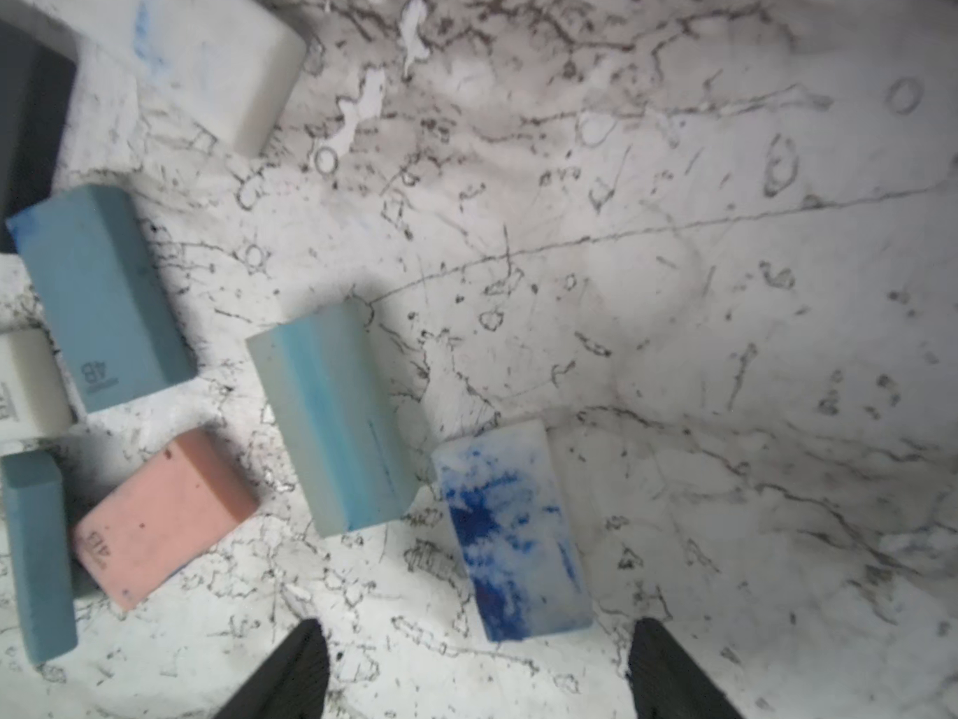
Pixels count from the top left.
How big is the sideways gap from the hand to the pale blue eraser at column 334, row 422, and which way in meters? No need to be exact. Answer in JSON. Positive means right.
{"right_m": -0.03}
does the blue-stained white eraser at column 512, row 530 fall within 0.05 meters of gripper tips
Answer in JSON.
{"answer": true}
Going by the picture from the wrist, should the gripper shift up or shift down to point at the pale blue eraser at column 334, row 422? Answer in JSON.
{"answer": "up"}
